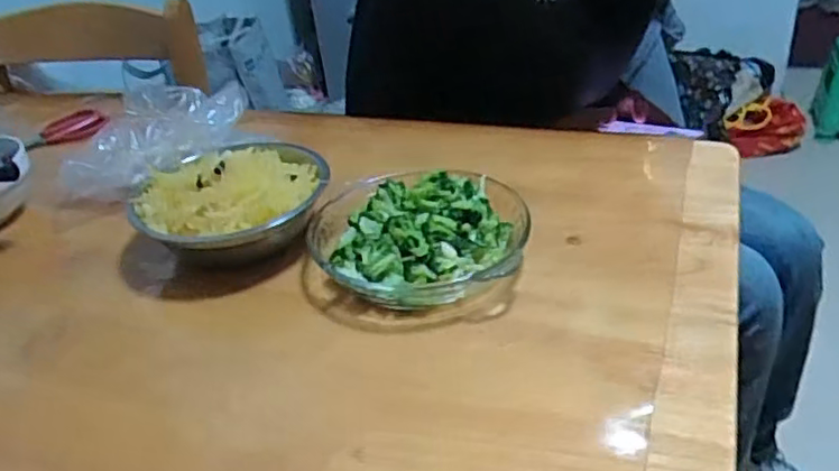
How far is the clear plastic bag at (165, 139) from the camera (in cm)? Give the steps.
Edge pixels: (60, 183), (237, 82)
True span ≈ 23.8 cm
Apparent span = sqrt((237 - 60)^2 + (183 - 82)^2) = 204 px
Focal length ≈ 710 px
Distance from the camera = focal length * true span / apparent span = 710 * 23.8 / 204 = 82.8 cm
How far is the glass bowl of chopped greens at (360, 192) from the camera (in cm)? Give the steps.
Edge pixels: (306, 243), (529, 236)
True span ≈ 19.5 cm
Apparent span = sqrt((529 - 306)^2 + (243 - 236)^2) = 223 px
Distance from the camera = focal length * true span / apparent span = 710 * 19.5 / 223 = 62.1 cm
